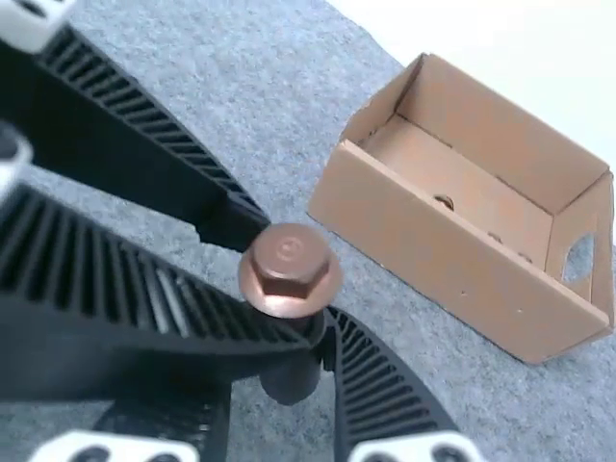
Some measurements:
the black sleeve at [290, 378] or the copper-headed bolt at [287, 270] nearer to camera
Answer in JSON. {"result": "copper-headed bolt"}
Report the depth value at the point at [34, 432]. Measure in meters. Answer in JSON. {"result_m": 0.180}
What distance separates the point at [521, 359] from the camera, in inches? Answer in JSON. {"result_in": 11.5}
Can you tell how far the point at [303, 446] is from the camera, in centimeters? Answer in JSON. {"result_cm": 21.5}
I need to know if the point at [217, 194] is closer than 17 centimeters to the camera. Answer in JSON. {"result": true}
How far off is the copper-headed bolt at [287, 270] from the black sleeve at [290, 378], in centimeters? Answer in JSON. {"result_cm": 6.1}
